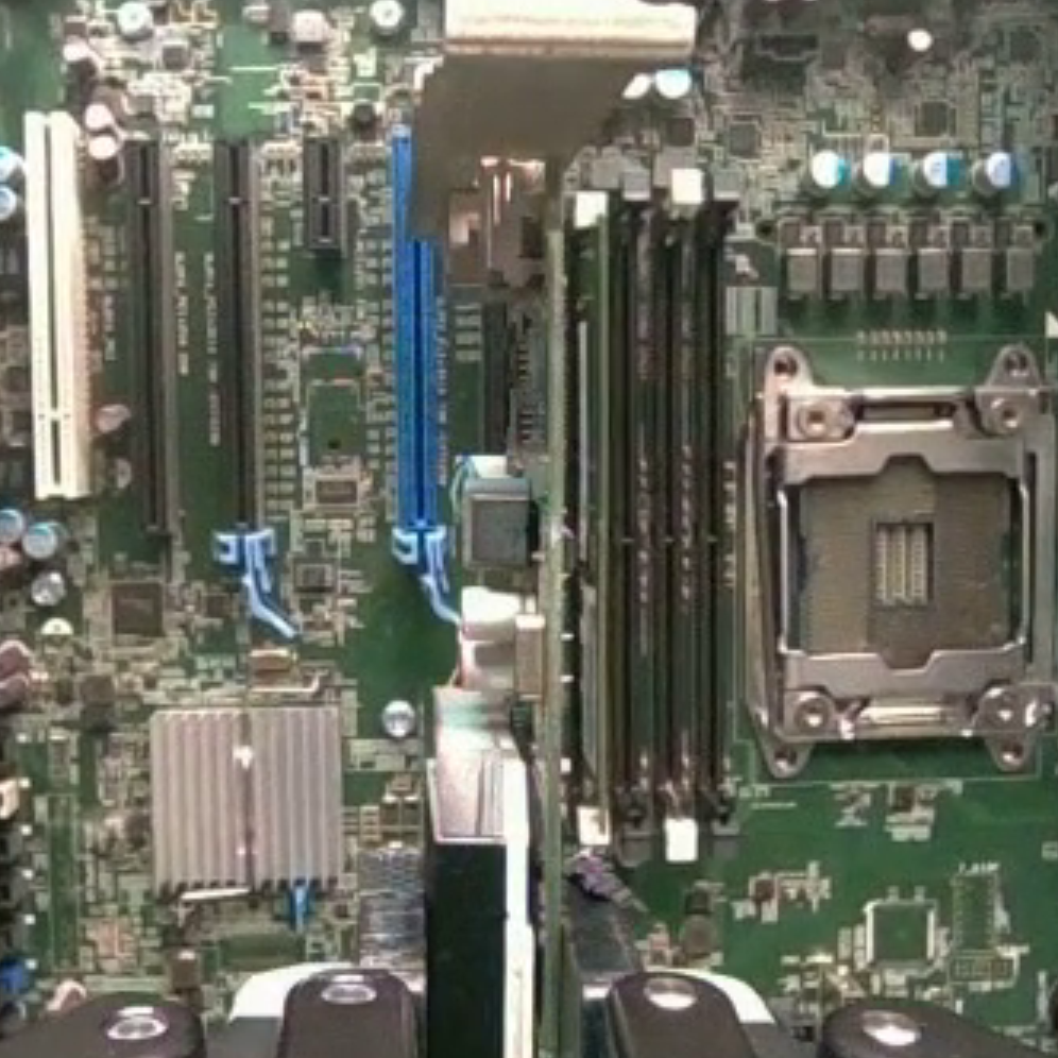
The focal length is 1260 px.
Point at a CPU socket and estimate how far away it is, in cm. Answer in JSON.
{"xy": [909, 562], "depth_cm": 29.9}
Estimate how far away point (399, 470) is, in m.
0.290
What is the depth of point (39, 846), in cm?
29.9
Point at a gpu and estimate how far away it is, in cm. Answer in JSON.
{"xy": [473, 976], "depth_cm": 12.2}
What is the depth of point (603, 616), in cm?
28.3
